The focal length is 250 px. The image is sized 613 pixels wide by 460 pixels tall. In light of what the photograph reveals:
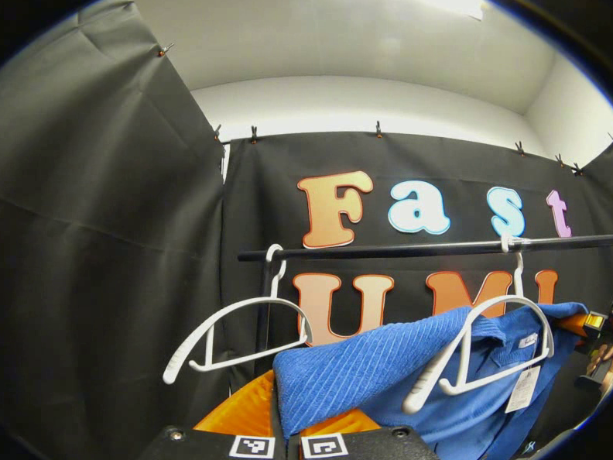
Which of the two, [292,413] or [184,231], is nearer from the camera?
[292,413]

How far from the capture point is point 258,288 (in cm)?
80.2

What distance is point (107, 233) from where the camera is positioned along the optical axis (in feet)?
1.198

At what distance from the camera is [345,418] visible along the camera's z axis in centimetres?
7.5

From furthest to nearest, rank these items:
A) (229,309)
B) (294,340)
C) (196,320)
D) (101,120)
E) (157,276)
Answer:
1. (294,340)
2. (196,320)
3. (157,276)
4. (101,120)
5. (229,309)

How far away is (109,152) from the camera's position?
1.176 ft

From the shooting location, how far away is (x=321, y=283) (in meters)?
0.754

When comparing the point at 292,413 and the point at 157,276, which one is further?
the point at 157,276

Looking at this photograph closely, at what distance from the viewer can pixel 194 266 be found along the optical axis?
683 millimetres

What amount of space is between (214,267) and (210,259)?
3.7 centimetres

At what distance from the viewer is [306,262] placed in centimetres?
79.2

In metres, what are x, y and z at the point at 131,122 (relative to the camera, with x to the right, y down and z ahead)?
(-0.389, -0.297, 0.415)

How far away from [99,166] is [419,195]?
93.4 centimetres

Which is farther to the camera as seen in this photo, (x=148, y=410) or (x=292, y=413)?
(x=148, y=410)

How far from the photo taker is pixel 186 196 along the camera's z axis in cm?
70.2

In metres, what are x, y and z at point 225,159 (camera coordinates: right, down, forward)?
(-0.362, -0.372, 1.052)

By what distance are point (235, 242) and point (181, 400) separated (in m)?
0.632

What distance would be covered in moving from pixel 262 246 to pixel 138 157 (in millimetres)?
539

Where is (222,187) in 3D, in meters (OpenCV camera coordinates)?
(-0.336, -0.204, 0.952)

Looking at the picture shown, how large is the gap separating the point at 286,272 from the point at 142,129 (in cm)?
64.5

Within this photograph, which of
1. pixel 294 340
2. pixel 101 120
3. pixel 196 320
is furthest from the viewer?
pixel 294 340

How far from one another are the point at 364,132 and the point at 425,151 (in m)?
0.279

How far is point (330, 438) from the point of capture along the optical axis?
5.5 centimetres
